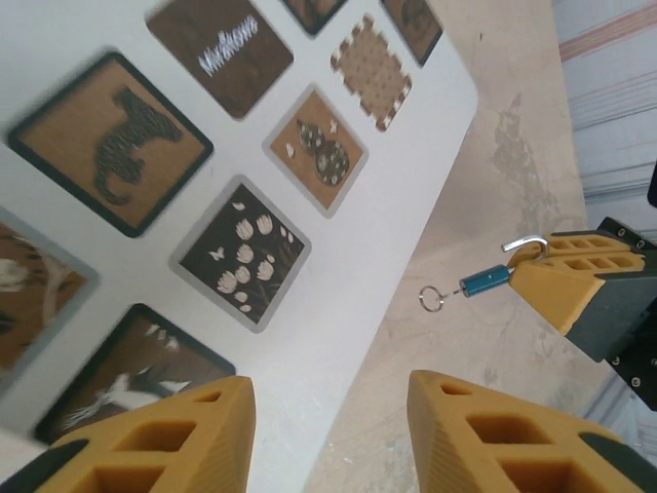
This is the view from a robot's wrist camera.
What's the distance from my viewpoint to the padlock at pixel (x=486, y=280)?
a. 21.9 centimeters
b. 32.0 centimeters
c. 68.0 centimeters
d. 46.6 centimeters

a

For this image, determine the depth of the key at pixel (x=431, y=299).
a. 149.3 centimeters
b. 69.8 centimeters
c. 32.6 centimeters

c

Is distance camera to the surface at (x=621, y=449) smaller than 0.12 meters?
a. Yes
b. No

a

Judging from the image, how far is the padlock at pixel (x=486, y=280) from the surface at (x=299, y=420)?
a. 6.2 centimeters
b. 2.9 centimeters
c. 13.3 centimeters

c

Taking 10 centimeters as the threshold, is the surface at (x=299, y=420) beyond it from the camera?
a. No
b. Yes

b

